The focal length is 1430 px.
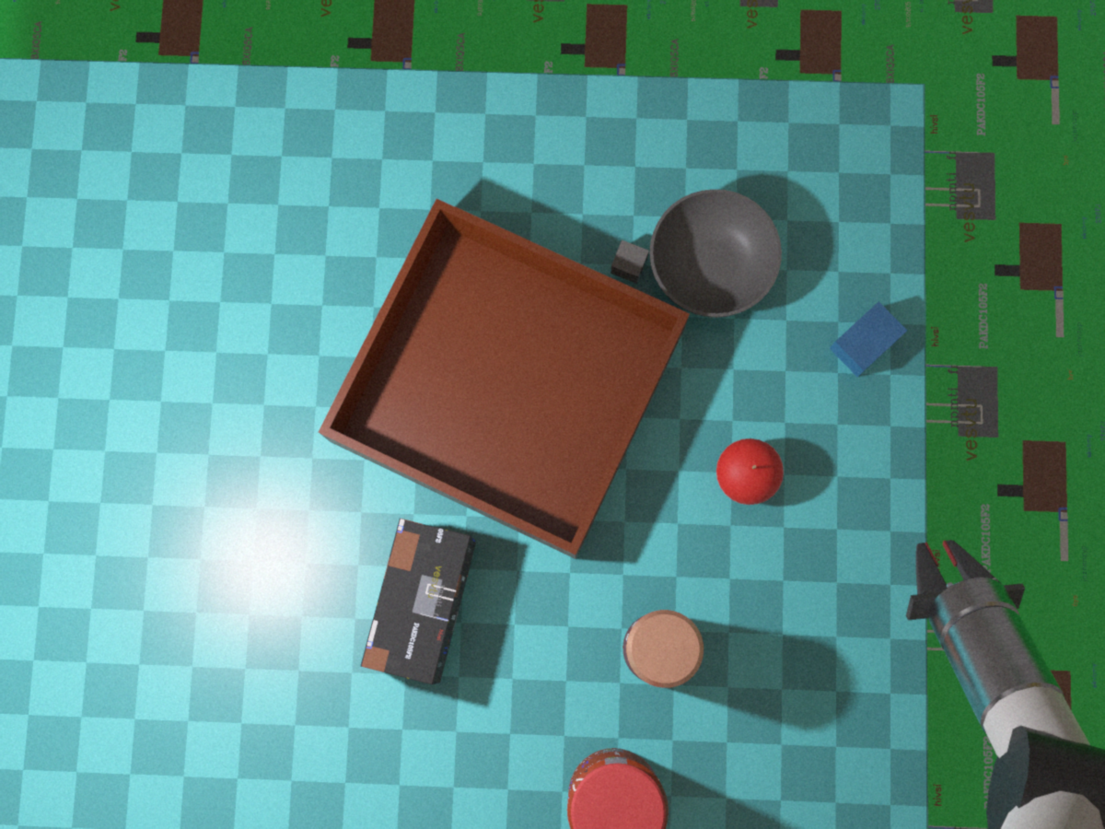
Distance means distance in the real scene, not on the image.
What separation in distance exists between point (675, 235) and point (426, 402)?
0.29 metres

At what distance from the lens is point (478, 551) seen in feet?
4.45

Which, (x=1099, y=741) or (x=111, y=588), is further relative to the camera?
(x=1099, y=741)

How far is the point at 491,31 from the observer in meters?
2.44

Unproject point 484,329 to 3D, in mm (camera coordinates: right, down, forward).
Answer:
(-66, -83, 1389)

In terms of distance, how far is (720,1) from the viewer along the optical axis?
2.45 meters

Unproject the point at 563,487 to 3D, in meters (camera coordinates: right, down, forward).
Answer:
(0.010, 0.070, 1.363)

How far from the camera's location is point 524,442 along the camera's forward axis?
53.95 inches

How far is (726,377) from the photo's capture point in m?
1.38

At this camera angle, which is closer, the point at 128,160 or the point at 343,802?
the point at 343,802

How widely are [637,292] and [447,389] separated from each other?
209 mm

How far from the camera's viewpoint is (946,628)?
102.1 centimetres

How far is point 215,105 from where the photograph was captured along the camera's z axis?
1434mm

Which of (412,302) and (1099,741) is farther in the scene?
(1099,741)

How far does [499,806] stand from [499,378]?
40.2 centimetres

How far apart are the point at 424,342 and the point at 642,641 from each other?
372 mm

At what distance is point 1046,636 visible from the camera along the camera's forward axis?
7.426ft
